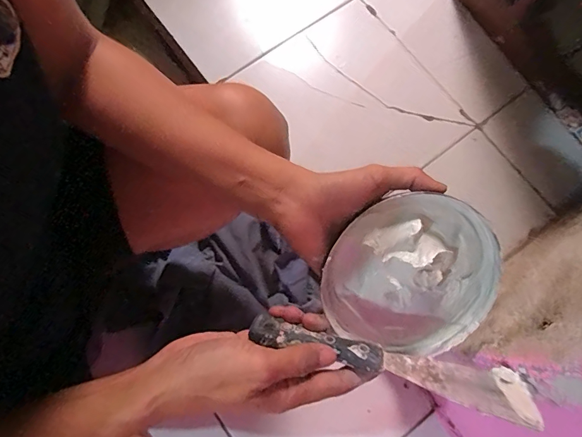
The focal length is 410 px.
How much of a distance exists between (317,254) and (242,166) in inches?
3.53

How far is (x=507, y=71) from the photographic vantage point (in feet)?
2.190

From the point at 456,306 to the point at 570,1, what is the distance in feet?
1.671

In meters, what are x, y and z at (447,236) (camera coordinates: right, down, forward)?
(0.128, 0.015, 0.332)

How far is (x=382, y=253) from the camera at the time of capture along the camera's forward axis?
31.7cm

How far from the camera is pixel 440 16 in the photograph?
68.8 centimetres

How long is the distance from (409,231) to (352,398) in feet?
1.328

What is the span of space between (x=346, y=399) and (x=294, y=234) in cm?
41.3

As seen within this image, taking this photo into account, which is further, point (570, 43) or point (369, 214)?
point (570, 43)

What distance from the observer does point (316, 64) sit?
2.148 ft

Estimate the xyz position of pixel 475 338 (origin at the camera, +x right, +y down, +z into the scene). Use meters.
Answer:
(0.179, 0.116, 0.394)

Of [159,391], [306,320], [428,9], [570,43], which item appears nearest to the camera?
[159,391]

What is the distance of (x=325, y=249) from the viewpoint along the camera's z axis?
0.313 meters

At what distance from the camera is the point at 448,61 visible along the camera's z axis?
2.196ft

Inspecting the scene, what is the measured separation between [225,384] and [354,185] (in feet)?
0.538

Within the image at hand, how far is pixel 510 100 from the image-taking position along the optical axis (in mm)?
650

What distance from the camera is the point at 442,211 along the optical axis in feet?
1.053

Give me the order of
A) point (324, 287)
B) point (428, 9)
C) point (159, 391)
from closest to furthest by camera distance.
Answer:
1. point (159, 391)
2. point (324, 287)
3. point (428, 9)

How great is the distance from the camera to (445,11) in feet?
2.264

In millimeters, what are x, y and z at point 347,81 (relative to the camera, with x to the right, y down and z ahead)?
(92, -220, 651)

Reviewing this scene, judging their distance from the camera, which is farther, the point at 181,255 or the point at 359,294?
the point at 181,255

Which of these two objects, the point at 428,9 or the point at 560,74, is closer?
the point at 560,74

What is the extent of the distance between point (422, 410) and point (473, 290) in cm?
36.4
